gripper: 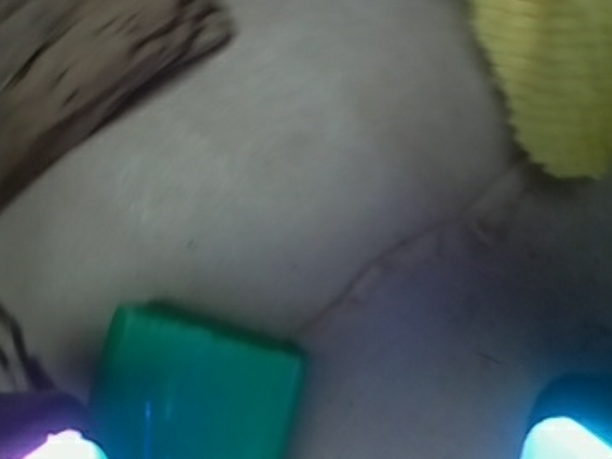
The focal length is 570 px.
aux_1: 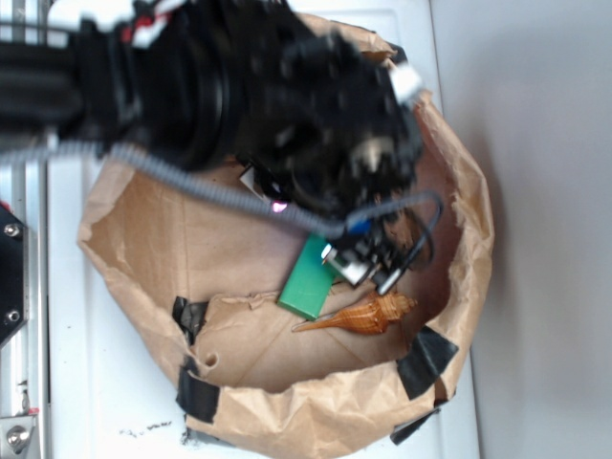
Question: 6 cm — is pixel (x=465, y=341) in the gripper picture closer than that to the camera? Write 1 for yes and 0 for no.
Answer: 0

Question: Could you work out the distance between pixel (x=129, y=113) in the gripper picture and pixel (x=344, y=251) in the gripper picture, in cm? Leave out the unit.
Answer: 4.1

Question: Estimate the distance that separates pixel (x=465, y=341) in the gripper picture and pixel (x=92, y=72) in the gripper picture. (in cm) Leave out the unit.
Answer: 7.0

